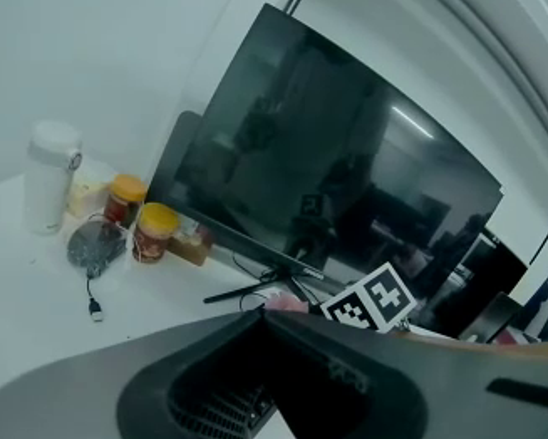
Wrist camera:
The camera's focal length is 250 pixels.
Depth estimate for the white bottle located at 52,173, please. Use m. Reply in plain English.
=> Along the camera's viewing axis, the white bottle located at 52,173 is 0.274 meters out.
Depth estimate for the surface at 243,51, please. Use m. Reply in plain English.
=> Along the camera's viewing axis, the surface at 243,51 is 0.325 meters out.
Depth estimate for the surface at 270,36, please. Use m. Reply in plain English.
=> Along the camera's viewing axis, the surface at 270,36 is 0.319 meters out.
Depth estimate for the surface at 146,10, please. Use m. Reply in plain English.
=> Along the camera's viewing axis, the surface at 146,10 is 0.414 meters out.
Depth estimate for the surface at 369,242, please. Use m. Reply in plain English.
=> Along the camera's viewing axis, the surface at 369,242 is 0.475 meters out.
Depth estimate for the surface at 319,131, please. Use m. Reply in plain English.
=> Along the camera's viewing axis, the surface at 319,131 is 0.384 meters out.
